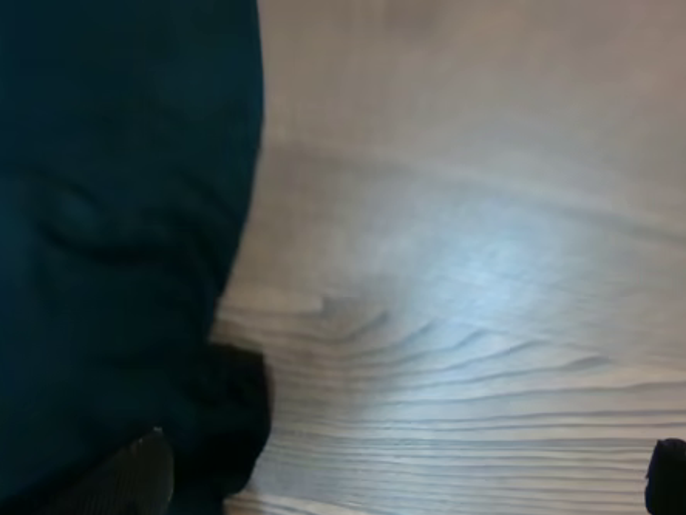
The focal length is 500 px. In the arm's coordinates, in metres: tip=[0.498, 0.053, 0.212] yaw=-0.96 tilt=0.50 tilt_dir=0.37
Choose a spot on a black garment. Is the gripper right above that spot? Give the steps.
Black garment: at (96, 93)
Where the gripper would land: (365, 345)
Offset right in the image ≈ -0.149 m
Offset up in the image ≈ 0.139 m
Image right, in the arm's axes = (cos(yaw), sin(yaw)) = (cos(-0.96), sin(-0.96)) = (0.574, -0.819)
Image up, in the arm's axes = (-sin(yaw), cos(yaw)) = (0.819, 0.574)
Move = offset right · image right + offset up · image up = -0.149 · (0.574, -0.819) + 0.139 · (0.819, 0.574) = (0.028, 0.202) m
New position = tip + move = (0.498, 0.053) + (0.028, 0.202) = (0.526, 0.255) m
Length of the move = √(0.028² + 0.202²) = 0.204 m
Lined up (within 0.02 m)? 0.204 ≥ 0.02, so no
